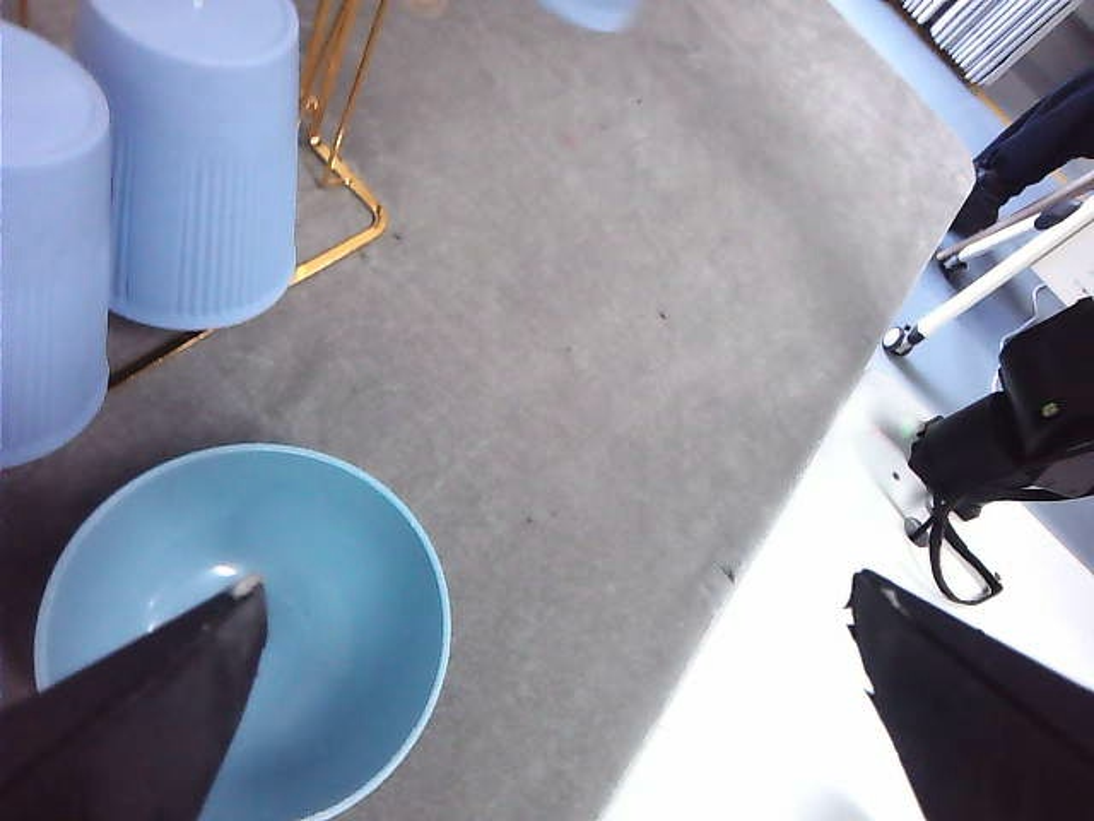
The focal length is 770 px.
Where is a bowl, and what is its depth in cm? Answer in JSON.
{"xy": [351, 671], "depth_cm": 28.4}
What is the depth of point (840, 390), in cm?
52.6
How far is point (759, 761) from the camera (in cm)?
36.9
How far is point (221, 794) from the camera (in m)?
0.243
